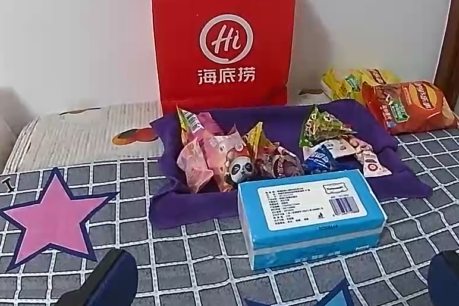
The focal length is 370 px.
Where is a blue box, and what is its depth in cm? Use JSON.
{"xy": [307, 216], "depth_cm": 39.4}
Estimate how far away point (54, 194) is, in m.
0.453
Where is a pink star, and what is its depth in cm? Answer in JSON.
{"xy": [52, 221], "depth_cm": 41.5}
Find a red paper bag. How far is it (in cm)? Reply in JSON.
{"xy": [224, 17], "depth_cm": 53.5}
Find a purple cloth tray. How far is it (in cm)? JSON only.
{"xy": [175, 205], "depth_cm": 43.3}
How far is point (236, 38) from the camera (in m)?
0.561
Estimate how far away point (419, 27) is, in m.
0.810
